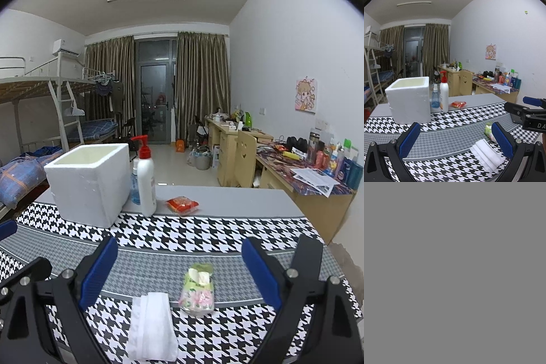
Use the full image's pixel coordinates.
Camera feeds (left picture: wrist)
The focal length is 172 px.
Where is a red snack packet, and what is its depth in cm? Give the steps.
Position in the image: (182, 205)
Endpoints: (168, 200), (194, 211)
Size in the image = sqrt((194 - 168)^2 + (211 - 200)^2) = 28 px
True size ≈ 7.6 cm
Depth = focal length * true size / size in the image = 172 * 7.6 / 28 = 46.7 cm
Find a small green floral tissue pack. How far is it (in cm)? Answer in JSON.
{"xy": [197, 288], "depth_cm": 23.0}
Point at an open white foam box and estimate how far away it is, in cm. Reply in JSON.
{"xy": [89, 181], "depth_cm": 32.0}
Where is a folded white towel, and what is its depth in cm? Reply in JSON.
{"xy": [152, 326], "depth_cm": 18.1}
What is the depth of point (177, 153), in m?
3.38
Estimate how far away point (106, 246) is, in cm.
9.6
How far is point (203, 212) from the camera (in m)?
0.45
